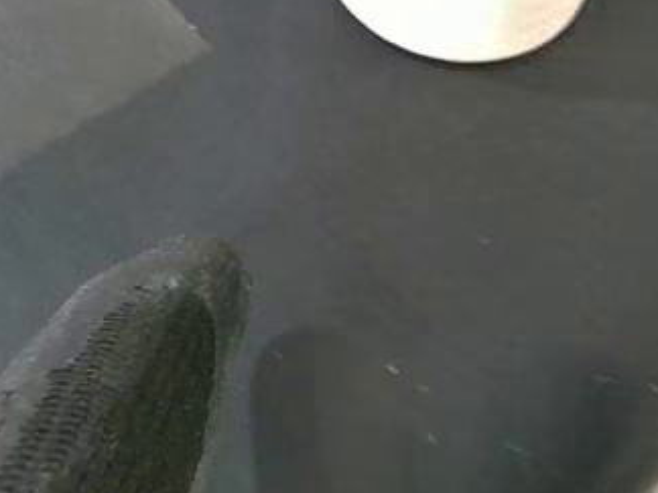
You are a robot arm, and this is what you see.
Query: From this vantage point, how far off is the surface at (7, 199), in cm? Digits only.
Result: 17.2
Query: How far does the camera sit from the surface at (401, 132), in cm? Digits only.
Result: 17.5
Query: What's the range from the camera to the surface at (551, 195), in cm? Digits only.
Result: 16.8
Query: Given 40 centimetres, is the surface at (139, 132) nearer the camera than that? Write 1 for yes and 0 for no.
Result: 1
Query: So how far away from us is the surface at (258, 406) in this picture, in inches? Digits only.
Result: 5.9
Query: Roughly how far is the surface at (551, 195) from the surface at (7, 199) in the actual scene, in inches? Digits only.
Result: 4.3
